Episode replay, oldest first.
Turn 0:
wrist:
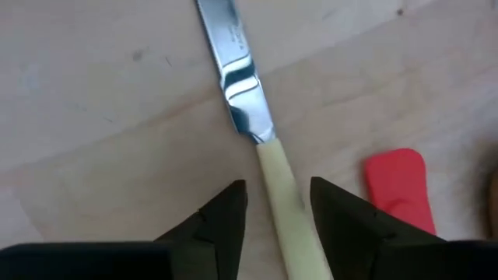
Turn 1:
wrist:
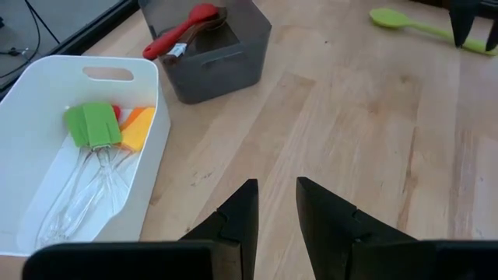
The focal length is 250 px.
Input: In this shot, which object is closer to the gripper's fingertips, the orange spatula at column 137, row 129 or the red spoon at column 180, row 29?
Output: orange spatula
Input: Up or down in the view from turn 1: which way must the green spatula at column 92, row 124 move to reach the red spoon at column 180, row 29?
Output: up
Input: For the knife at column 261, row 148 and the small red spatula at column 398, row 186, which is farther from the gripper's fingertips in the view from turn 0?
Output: small red spatula
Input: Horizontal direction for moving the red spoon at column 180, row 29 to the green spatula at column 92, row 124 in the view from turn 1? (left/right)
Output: left
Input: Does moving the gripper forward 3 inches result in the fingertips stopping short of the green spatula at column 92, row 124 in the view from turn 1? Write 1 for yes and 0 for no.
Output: 1
